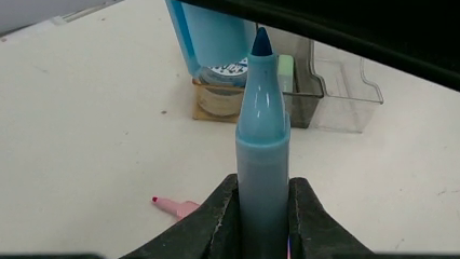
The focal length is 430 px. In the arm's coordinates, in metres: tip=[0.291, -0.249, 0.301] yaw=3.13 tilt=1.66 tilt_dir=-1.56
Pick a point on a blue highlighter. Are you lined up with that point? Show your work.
Blue highlighter: at (213, 38)
Spot straight below the gripper: (268, 186)
Error right in the image ≈ -0.025 m
Error up in the image ≈ -0.005 m (as if seen from straight overhead; perspective puts the point's pixel above the landing spot)
Image right, in the arm's axes = (cos(yaw), sin(yaw)) = (cos(3.13), sin(3.13)) = (-1.000, 0.012)
Image up, in the arm's axes = (-sin(yaw), cos(yaw)) = (-0.012, -1.000)
Move = error right × image right + error up × image up = -0.025 × (-1.000, 0.012) + (-0.005) × (-0.012, -1.000) = (0.025, 0.005) m
Target = tip + move = (0.291, -0.249) + (0.025, 0.005) = (0.316, -0.244) m
Distance to move = √(0.025² + 0.005²) = 0.025 m
Lined up (within 0.02 m)? 0.025 ≥ 0.02, so no
